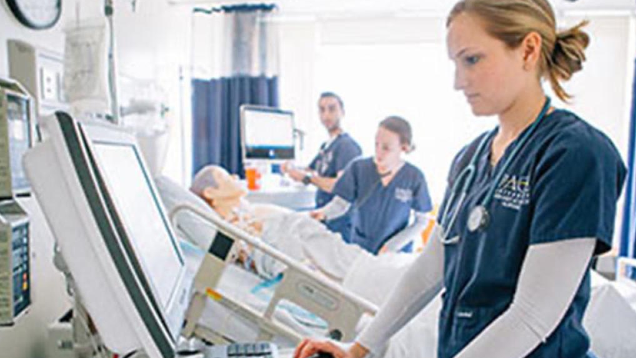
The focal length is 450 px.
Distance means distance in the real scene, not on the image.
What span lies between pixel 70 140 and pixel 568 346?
78cm

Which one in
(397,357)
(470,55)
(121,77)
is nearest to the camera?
(470,55)

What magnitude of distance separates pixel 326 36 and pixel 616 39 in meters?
2.78

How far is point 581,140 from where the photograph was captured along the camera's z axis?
25.9 inches

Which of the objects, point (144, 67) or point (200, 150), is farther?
point (200, 150)

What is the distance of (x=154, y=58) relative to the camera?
313 cm

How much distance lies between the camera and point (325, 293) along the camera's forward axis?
1.37 meters

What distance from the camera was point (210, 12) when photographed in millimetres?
4131

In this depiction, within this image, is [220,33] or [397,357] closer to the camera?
[397,357]

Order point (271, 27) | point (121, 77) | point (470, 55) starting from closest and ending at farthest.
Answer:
point (470, 55) → point (121, 77) → point (271, 27)

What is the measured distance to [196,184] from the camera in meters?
2.40

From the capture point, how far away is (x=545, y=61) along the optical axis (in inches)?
29.4

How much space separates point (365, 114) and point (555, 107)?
3.82m

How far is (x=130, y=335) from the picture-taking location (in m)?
0.51

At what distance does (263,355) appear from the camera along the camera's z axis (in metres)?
0.89

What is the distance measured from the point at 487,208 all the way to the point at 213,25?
13.0 ft

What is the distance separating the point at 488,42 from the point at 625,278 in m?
2.28

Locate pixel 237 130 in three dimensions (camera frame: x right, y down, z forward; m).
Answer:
(-0.75, -0.45, 4.18)

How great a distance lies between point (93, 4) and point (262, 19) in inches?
79.7

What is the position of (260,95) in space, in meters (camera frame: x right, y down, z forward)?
(-0.52, -0.76, 4.10)

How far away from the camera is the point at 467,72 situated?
749 mm

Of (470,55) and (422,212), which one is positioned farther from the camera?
(422,212)

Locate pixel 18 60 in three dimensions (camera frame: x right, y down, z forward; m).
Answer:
(-1.00, -0.40, 1.53)
